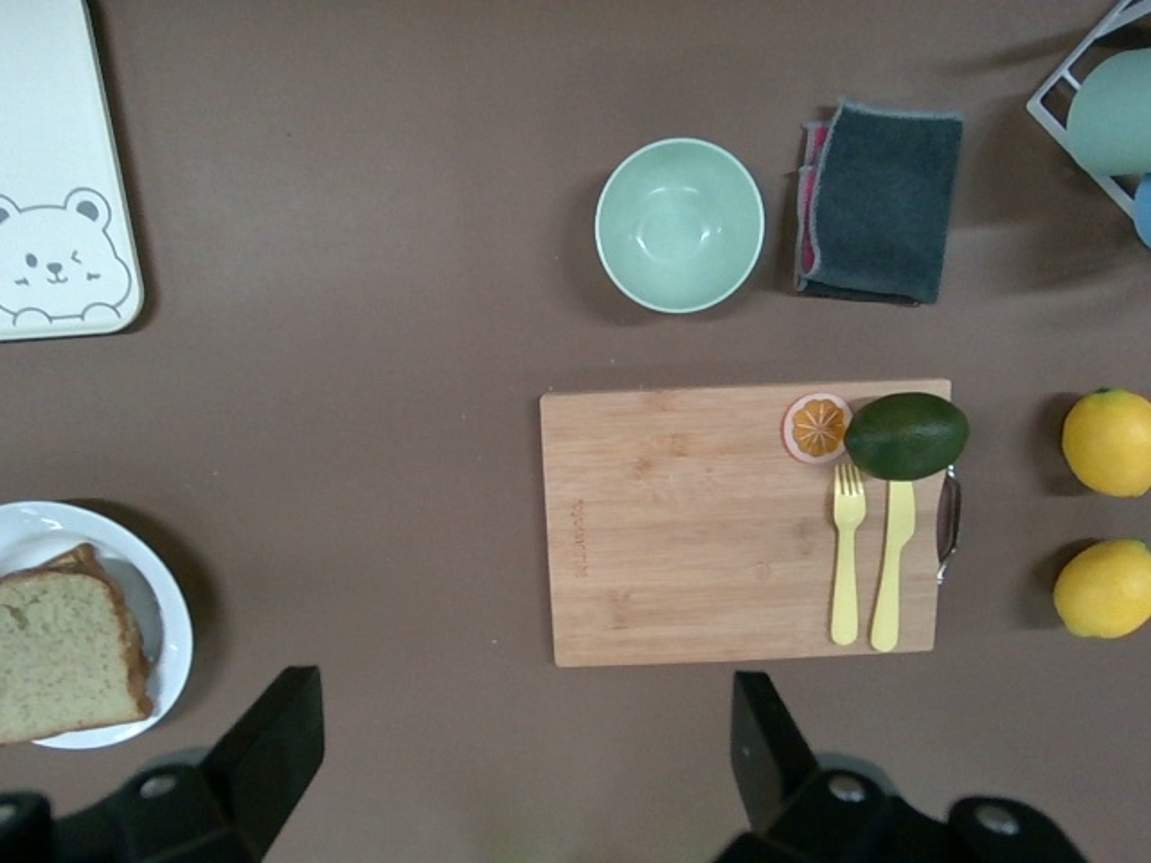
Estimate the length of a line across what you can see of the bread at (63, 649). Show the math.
Actual size ≈ 14.3 cm
Edge pixels: (47, 561), (78, 729)
Size in the image = √((78 − 47)² + (729 − 561)²) = 171 px
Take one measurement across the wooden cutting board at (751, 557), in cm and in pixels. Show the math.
Actual size ≈ 23.9 cm
Edge pixels: (745, 388), (756, 659)
Size in the image = √((756 − 745)² + (659 − 388)²) = 271 px
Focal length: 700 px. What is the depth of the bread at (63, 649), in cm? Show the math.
Depth = focal length × actual size ÷ size in the image = 700 × 14.3 ÷ 171 = 58.5 cm
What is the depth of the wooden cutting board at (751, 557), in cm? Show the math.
Depth = focal length × actual size ÷ size in the image = 700 × 23.9 ÷ 271 = 61.7 cm
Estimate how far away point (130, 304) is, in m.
0.557
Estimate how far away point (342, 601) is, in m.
0.610
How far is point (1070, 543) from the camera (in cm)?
59.4
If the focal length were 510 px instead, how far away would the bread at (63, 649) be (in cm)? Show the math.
Depth = focal length × actual size ÷ size in the image = 510 × 14.3 ÷ 171 = 42.6 cm
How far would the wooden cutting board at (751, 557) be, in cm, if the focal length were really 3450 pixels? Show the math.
Depth = focal length × actual size ÷ size in the image = 3450 × 23.9 ÷ 271 = 304.3 cm
